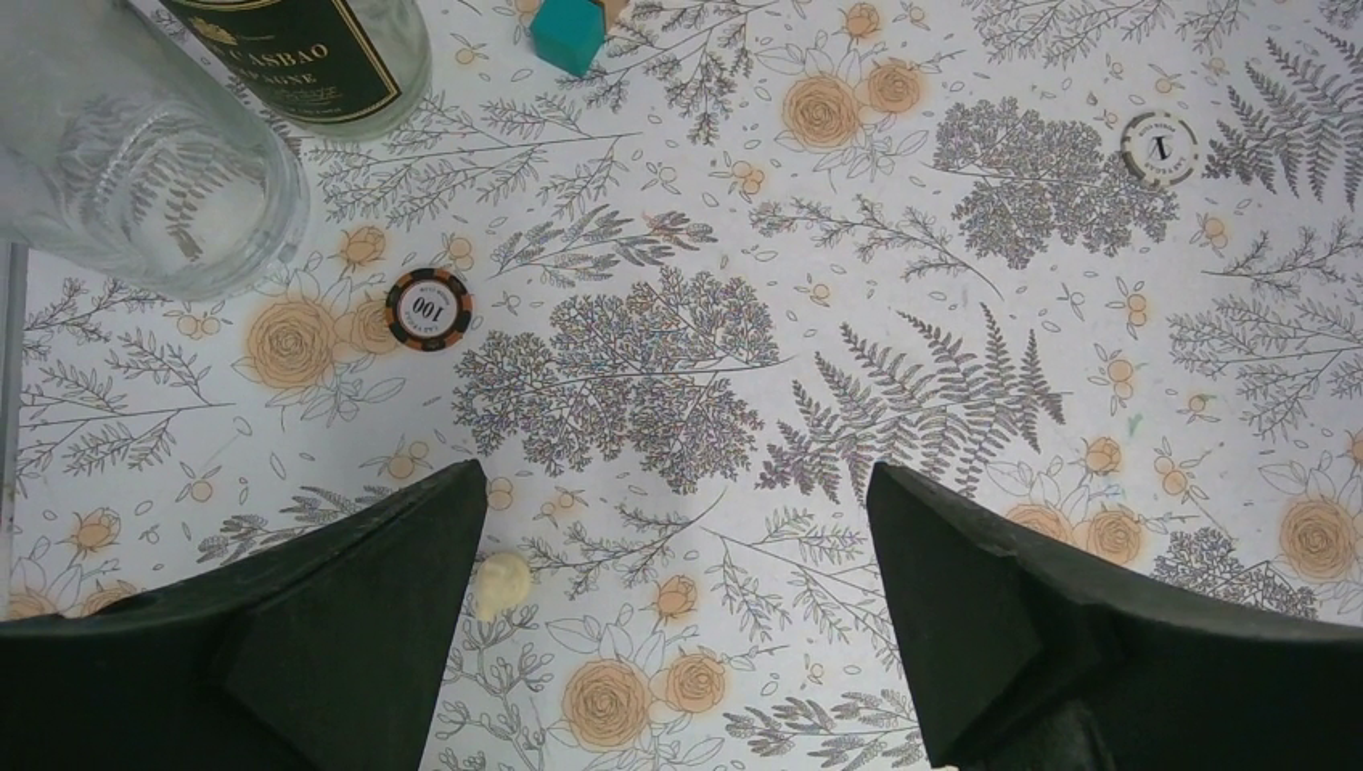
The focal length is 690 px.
Camera directions only: what left/right, up/down and forward/back move takes the poker chip located at (428, 309) to the round token located at (1156, 137)? Measure in centimetres. A rough figure will do. Count right and down and forward as positive.
+36, -9, +3
Taking the round token as the fixed target, in which direction, right or left, must the teal cube located at (564, 39) travel within the frame?
right
Regarding the picture, is the poker chip down or up from the teal cube located at (564, 39)?
down
Robot gripper fingers open to 6.9 cm: is the poker chip narrow enough to fit between them? Yes or no?
Yes.
Can you confirm whether the round token is wider than 2 cm? Yes or no?
Yes.
